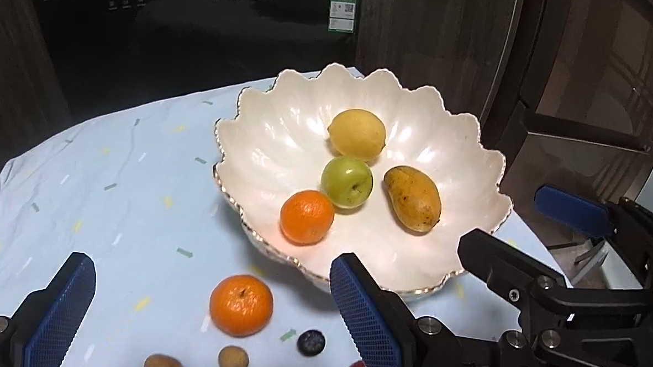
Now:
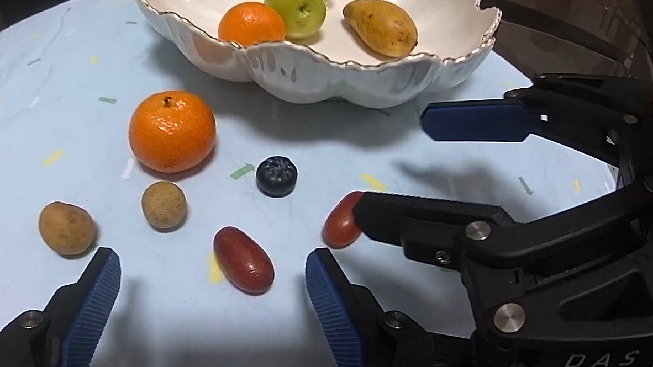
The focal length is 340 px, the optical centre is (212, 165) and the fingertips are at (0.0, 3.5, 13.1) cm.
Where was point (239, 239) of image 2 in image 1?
out of view
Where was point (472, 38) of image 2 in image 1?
[491, 214]
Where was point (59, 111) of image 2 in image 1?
[142, 256]
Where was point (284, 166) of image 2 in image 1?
[317, 339]
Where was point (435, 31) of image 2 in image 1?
[460, 197]
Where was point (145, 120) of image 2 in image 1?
[222, 301]
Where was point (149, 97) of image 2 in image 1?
[225, 281]
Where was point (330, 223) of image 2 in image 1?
out of view
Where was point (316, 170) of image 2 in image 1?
[339, 338]
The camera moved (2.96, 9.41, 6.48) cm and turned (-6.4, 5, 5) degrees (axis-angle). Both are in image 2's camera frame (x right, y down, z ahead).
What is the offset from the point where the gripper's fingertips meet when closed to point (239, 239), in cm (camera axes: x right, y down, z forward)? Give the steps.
Match in image 1: out of view, so can't triangulate
Depth ≈ 14.1 cm
Right of the camera = (x - centre x) × depth / focal length = (239 - 212) × 14.1 / 340 = 1.1 cm
Down from the camera = (y - centre y) × depth / focal length = (239 - 165) × 14.1 / 340 = 3.1 cm
Offset = (right, down, depth) - fingertips = (1.1, 3.1, 14.1) - (0.0, 3.5, 13.1) = (1.1, -0.4, 1.0) cm
Between the fingers? maybe
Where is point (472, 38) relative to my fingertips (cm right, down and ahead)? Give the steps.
Match in image 1: (491, 214)
Lens distortion: too large to triangulate
Depth ≈ 17.7 cm
Right of the camera ≈ 18.4 cm
Down from the camera ≈ -9.0 cm
Offset = (right, down, depth) - fingertips = (18.4, -9.0, 17.7) - (0.0, 3.5, 13.1) = (18.4, -12.5, 4.6) cm
Between the fingers? no
